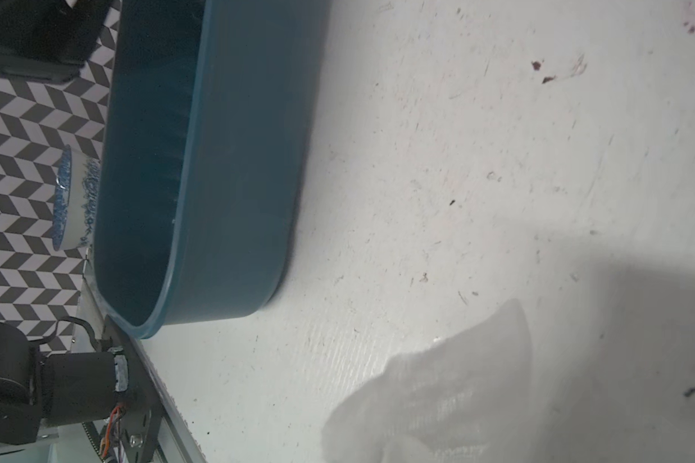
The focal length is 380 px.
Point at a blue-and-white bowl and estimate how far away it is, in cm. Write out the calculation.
Location: (73, 199)
Endpoints: (70, 249), (81, 152)
Span in pixels = sqrt((81 - 70)**2 + (249 - 152)**2) = 98 px
True span ~ 10.3 cm
Distance = focal length * true span / span in pixels = 380 * 10.3 / 98 = 39.9 cm
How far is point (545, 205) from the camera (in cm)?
11.5
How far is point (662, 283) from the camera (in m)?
0.094
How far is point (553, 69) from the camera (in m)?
0.117
